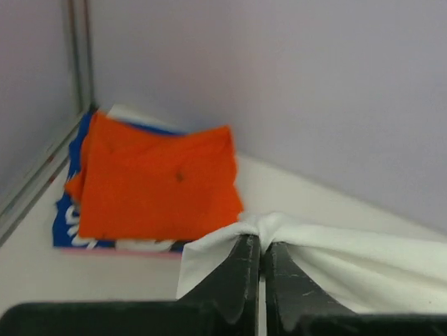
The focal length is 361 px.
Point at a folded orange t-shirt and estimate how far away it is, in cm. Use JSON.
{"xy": [153, 185], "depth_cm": 53.5}
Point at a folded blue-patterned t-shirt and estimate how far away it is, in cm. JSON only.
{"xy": [64, 223], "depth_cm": 48.7}
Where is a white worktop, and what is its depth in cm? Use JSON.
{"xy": [28, 278], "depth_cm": 47.6}
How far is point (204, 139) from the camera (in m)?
0.597
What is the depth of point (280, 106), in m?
0.624
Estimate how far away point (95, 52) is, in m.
0.622
